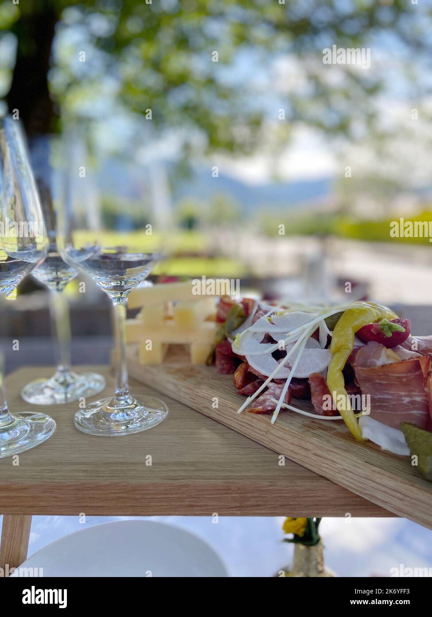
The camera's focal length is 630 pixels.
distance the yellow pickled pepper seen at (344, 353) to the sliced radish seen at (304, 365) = 2.9 cm
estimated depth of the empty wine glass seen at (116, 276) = 41.6 cm
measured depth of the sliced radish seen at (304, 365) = 41.2 cm
